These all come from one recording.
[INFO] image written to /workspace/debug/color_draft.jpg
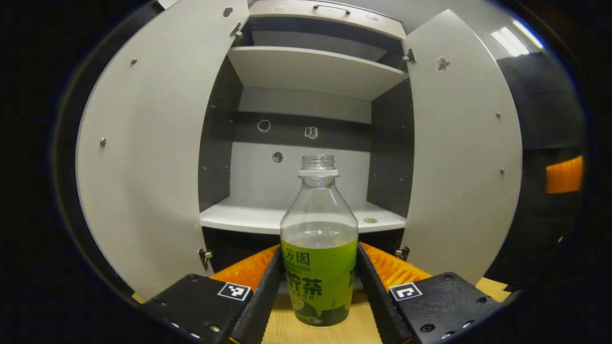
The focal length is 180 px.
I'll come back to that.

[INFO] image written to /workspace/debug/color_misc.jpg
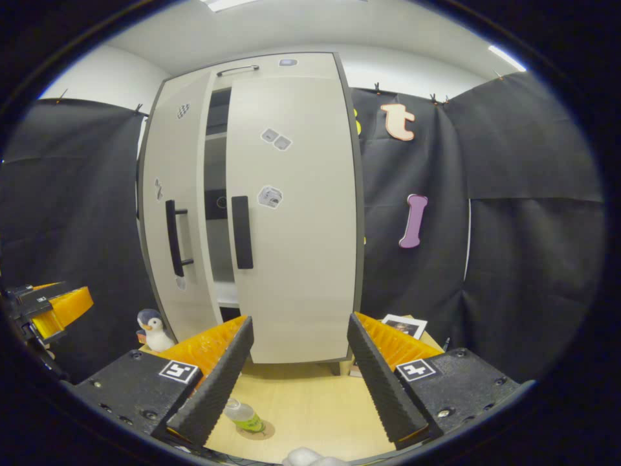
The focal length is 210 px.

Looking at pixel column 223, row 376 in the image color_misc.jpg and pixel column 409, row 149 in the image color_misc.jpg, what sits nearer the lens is pixel column 223, row 376 in the image color_misc.jpg.
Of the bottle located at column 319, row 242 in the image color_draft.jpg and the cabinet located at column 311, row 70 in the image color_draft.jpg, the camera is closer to the bottle.
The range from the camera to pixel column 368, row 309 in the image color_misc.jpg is 100.1 centimeters.
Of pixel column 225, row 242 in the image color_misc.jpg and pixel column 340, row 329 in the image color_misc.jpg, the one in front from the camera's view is pixel column 340, row 329 in the image color_misc.jpg.
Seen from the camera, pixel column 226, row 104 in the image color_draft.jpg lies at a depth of 42.1 centimeters.
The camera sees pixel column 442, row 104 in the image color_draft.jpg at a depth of 25.0 centimeters.
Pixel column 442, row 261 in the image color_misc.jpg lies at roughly 93.9 centimeters from the camera.
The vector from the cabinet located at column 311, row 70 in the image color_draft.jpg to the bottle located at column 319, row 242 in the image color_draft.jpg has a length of 50.3 centimeters.
